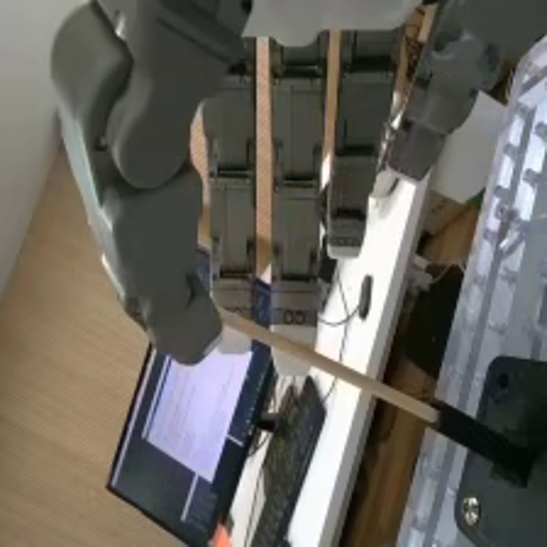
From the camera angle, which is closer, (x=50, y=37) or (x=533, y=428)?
(x=533, y=428)

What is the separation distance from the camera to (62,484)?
2.345m

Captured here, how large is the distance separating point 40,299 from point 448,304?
2696 mm

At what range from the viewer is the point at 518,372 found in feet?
0.520

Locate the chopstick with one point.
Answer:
(328, 367)

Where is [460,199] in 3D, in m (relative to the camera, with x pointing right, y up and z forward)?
(0.335, 0.101, 0.607)

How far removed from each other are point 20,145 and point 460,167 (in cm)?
258.1

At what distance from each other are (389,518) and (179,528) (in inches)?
39.63

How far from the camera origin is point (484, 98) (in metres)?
0.613

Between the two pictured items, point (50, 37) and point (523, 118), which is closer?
point (523, 118)

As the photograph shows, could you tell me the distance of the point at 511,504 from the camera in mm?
147

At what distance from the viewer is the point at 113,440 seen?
240.3 cm

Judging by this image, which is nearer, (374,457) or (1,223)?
(374,457)

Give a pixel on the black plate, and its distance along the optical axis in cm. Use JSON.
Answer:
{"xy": [504, 404], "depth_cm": 16.2}

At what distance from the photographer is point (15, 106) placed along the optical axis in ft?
6.701

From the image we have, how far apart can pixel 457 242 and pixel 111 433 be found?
95.40 inches

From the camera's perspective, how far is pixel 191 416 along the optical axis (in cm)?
85.5

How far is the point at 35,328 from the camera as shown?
2.413 m

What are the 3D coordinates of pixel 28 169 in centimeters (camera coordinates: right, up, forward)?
(-171.4, 53.2, 228.3)
